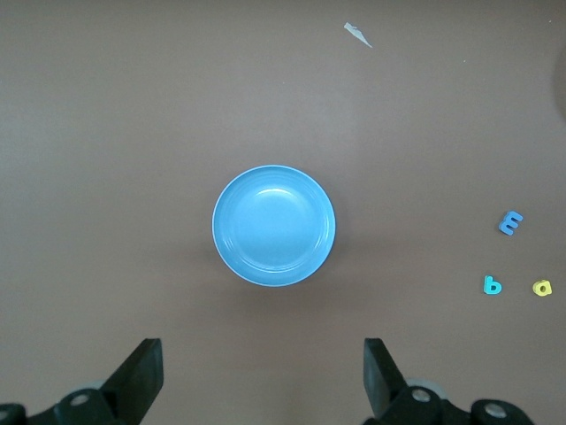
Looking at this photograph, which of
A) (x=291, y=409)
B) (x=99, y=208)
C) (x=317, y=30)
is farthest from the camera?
(x=291, y=409)

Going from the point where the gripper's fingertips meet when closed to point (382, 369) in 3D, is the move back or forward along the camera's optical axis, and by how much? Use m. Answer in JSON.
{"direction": "back", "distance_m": 0.042}

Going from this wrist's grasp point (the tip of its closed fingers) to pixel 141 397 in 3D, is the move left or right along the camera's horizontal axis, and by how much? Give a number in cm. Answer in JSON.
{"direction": "left", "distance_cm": 4.4}

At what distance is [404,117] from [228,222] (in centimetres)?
33.0

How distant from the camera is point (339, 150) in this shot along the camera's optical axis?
55.5 cm

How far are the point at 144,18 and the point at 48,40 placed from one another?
0.525 ft

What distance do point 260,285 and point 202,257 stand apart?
0.359 feet

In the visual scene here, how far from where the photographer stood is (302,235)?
56.7cm

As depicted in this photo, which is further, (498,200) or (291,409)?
(291,409)

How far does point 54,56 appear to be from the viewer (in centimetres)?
54.5

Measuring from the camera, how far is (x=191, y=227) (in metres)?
0.578

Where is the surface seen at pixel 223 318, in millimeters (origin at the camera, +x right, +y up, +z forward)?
(-109, -178, 598)

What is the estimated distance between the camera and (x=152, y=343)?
0.142m

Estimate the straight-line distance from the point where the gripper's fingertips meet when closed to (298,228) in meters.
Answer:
0.406

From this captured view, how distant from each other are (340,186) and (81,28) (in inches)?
18.96

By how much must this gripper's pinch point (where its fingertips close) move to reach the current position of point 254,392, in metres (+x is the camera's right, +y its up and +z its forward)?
(-0.047, -0.256, 0.452)

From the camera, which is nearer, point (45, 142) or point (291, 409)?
point (45, 142)

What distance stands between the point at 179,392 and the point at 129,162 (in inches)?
16.49

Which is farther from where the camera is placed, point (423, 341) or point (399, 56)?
point (423, 341)

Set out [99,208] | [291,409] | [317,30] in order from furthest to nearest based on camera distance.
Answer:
[291,409]
[99,208]
[317,30]

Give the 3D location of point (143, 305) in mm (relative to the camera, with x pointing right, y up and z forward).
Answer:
(-249, -157, 599)

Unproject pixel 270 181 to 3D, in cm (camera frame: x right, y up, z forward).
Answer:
(-2.5, 5.6, 55.8)

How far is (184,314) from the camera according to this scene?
1.965 ft

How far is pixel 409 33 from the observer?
52.9 centimetres

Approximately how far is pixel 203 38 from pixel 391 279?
497mm

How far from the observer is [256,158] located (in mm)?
560

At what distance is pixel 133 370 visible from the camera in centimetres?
12.2
